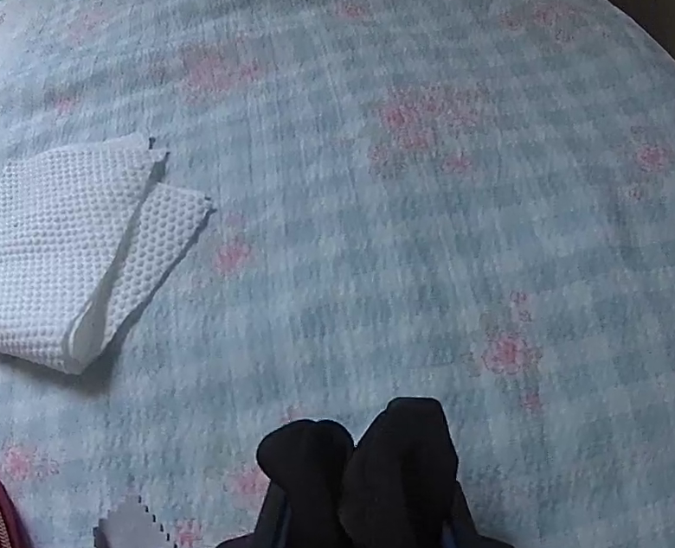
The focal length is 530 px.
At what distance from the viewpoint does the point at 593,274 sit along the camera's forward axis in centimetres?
15.9

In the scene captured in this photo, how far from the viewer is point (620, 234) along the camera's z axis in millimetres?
164

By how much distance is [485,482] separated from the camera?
13.3 cm

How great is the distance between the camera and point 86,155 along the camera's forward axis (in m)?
0.226

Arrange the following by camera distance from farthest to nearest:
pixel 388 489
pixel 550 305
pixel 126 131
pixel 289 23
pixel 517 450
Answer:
pixel 289 23 > pixel 126 131 > pixel 550 305 > pixel 517 450 > pixel 388 489

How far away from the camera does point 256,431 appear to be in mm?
151

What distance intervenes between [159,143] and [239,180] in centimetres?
5.2

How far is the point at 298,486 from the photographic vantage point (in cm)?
10.2

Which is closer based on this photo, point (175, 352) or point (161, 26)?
point (175, 352)

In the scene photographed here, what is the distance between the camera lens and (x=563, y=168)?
0.182 m

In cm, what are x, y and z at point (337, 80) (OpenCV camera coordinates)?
(-0.1, -8.7, 22.7)

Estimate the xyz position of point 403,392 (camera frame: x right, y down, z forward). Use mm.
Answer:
(19, 34, 150)

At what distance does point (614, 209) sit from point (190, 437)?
0.162 meters

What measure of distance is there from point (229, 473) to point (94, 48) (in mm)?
279

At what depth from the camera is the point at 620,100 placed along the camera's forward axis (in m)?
0.195

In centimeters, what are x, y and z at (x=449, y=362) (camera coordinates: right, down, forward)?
(3.3, 2.6, 15.2)

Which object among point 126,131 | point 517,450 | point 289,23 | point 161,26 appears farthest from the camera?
point 161,26

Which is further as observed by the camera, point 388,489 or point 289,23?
point 289,23

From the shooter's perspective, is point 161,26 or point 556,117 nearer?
point 556,117

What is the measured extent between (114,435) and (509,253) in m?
0.143

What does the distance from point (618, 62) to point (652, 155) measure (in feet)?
0.196

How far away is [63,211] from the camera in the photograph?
0.678 ft

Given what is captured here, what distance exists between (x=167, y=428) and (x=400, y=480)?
3.51 inches
